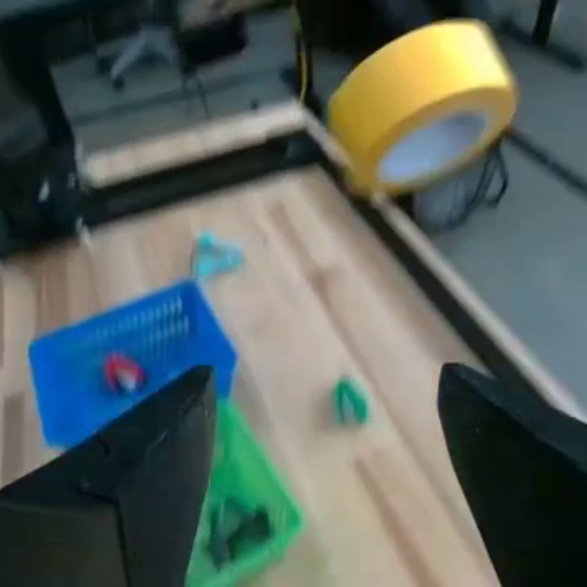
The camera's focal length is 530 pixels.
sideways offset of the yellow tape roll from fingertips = Right 3.3 centimetres.
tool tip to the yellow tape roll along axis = 7.7 centimetres.
